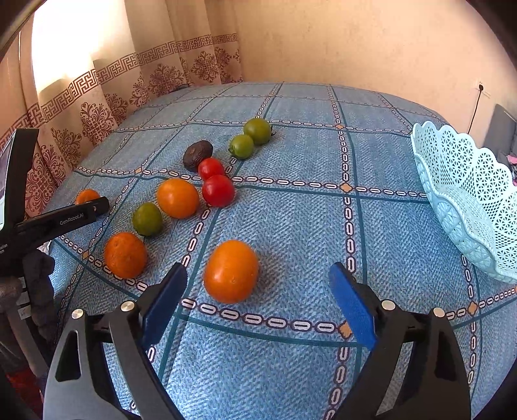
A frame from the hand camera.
Measured across, the oval orange fruit at column 231, row 270 comes to 3.3 cm.
Along the camera's viewing axis, the oval orange fruit at column 231, row 270 is 10.9 cm out.
The straight-line distance between the oval orange fruit at column 231, row 270 and the dark avocado at column 198, row 154 is 14.2 cm.
The camera is separated from the dark avocado at column 198, row 154 by 20.2 cm.
